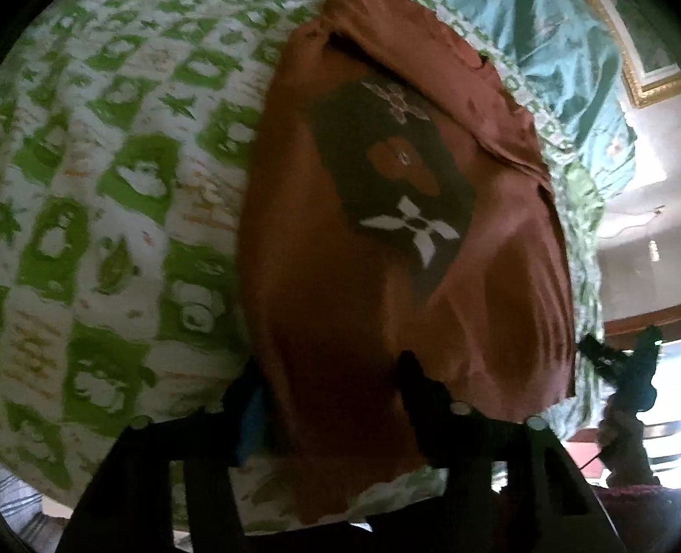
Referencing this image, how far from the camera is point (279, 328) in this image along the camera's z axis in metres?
0.120

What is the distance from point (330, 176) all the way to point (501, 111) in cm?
42.6

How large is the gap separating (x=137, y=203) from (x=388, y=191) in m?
0.145

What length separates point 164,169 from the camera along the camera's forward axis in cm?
10.6

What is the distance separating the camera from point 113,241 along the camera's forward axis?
0.292 feet

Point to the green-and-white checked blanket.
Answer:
(116, 176)

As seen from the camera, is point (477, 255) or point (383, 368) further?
point (477, 255)

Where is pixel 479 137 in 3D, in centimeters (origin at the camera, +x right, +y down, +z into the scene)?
(17.5, -17.8, 27.8)

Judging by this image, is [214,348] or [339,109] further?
[339,109]

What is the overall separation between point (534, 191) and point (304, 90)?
0.387 meters

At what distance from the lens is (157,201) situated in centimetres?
10.3

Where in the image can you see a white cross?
(425,247)

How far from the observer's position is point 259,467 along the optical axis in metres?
0.105

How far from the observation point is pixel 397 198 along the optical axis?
6.70 inches

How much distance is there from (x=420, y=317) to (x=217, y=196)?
13.4 cm

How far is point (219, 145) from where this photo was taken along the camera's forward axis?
12.5cm

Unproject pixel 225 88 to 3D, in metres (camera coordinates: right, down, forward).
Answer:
(-0.074, -0.123, 0.133)

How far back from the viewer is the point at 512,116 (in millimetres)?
365

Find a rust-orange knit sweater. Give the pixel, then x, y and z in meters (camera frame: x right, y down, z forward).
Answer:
(327, 262), at (-0.006, -0.007, 0.136)

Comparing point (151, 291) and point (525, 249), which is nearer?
point (151, 291)
